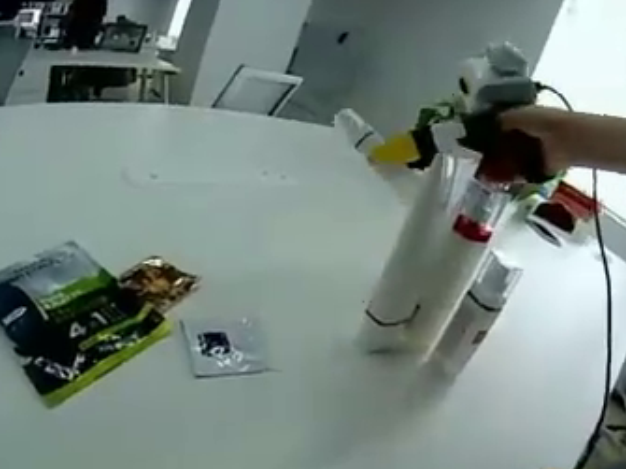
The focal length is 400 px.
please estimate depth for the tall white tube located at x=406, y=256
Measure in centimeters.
29.8 cm

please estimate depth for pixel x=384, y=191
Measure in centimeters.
83.6 cm

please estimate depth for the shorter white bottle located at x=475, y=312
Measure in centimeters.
30.0 cm

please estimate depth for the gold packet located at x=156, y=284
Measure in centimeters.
32.9 cm

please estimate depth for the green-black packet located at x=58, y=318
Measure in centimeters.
25.3 cm

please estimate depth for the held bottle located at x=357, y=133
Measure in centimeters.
40.1 cm

